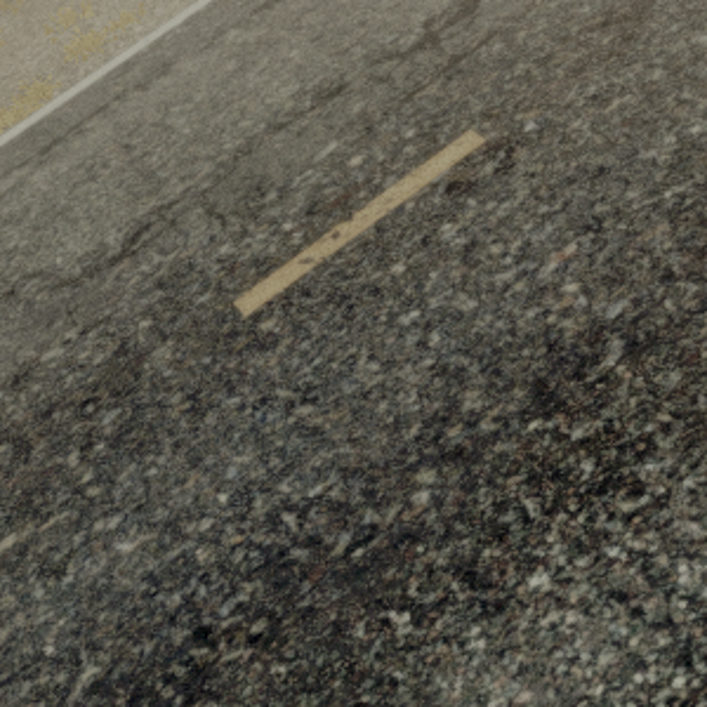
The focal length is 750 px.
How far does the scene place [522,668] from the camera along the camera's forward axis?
160 inches

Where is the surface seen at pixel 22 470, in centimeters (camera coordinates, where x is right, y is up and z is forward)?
(-234, -82, 500)

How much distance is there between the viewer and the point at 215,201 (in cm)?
601

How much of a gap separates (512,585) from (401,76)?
4134 mm

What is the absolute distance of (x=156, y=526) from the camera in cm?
466

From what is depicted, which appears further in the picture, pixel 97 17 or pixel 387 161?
pixel 97 17

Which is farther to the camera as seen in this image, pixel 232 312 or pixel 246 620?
pixel 232 312

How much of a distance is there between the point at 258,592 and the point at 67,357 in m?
2.37

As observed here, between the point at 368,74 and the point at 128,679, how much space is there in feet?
16.4

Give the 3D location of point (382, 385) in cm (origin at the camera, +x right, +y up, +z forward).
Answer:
(15, -20, 493)

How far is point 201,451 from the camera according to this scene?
192 inches

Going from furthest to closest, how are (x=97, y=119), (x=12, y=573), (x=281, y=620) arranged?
(x=97, y=119)
(x=12, y=573)
(x=281, y=620)

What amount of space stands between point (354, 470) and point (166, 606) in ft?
4.60

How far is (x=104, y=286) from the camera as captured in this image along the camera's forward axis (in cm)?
575

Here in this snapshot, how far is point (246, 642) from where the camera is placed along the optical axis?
14.0 ft

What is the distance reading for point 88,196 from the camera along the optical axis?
635 centimetres

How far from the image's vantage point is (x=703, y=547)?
13.9ft

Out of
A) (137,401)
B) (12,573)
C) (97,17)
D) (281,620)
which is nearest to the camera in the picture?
(281,620)

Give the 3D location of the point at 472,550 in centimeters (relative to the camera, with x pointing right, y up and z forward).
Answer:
(62, -110, 437)

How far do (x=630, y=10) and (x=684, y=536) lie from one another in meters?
4.12

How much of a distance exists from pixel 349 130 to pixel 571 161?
169 cm

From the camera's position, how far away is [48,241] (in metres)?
6.15

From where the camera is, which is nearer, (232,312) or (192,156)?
(232,312)
